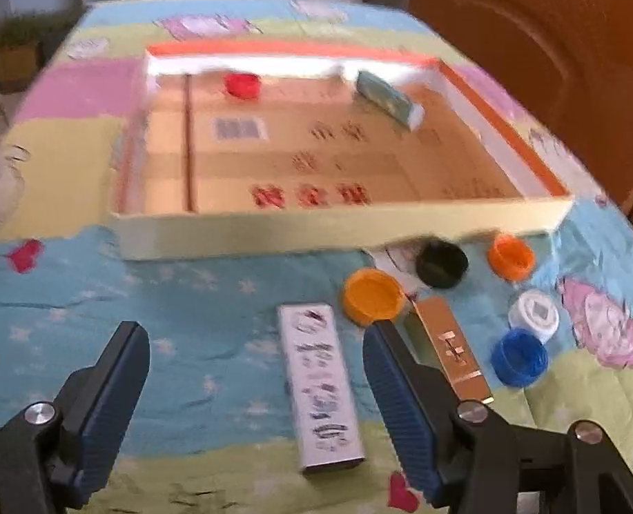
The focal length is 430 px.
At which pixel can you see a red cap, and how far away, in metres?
(242, 83), 0.342 metres

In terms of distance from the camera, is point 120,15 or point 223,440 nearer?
point 223,440

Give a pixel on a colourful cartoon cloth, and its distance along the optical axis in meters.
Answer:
(43, 323), 0.170 meters

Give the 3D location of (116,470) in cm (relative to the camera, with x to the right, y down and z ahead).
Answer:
(-7.5, 8.6, 13.9)

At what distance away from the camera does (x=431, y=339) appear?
192 mm

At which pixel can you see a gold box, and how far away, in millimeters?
(453, 347), 191 millimeters

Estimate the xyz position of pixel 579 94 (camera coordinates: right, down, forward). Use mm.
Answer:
(473, -265, 601)

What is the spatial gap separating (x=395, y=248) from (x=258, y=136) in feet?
0.420

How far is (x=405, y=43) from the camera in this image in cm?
53.0

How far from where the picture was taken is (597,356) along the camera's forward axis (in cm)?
21.9

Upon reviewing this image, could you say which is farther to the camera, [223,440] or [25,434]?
[223,440]

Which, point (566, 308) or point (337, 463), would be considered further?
point (566, 308)

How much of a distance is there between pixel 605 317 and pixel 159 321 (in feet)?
0.916

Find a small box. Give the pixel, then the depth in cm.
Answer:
(391, 99), 34.3 cm

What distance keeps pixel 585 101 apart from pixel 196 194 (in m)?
0.684

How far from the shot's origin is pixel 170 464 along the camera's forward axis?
14.7cm

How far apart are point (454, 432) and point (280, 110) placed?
0.295 metres

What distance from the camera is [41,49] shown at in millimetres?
1401

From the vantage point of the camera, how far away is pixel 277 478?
0.153 meters

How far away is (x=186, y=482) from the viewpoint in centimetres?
14.3

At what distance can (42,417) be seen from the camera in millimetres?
67

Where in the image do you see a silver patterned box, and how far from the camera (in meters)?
(321, 388), 0.174 meters

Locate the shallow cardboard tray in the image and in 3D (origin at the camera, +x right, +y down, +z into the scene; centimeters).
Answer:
(333, 230), at (0.9, -1.4, 22.5)
